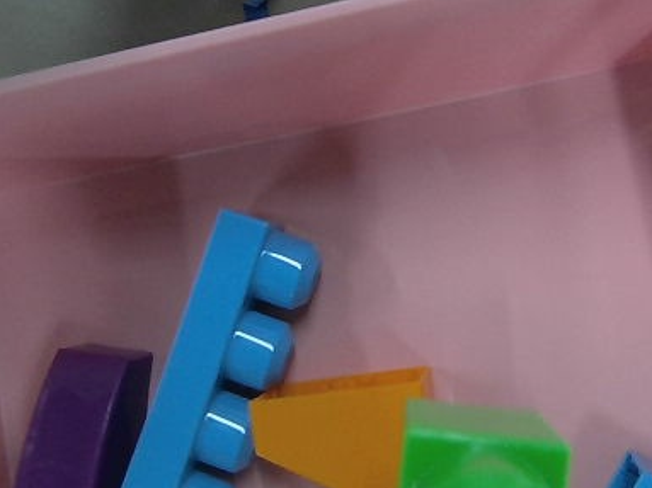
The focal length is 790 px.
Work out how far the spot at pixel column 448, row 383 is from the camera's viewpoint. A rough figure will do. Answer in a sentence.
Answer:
Seen from the camera, the spot at pixel column 448, row 383 lies at a depth of 30 cm.
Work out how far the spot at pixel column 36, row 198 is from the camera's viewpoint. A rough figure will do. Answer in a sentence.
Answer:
Seen from the camera, the spot at pixel column 36, row 198 lies at a depth of 35 cm.
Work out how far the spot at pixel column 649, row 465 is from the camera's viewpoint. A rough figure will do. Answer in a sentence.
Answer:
Seen from the camera, the spot at pixel column 649, row 465 lies at a depth of 28 cm.
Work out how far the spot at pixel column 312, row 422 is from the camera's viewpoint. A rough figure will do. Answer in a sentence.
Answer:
Seen from the camera, the spot at pixel column 312, row 422 lies at a depth of 28 cm.
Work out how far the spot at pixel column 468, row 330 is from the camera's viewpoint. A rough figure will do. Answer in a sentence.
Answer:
Seen from the camera, the spot at pixel column 468, row 330 lies at a depth of 30 cm.
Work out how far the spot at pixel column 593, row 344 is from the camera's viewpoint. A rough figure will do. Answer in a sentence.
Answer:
Seen from the camera, the spot at pixel column 593, row 344 lies at a depth of 29 cm.
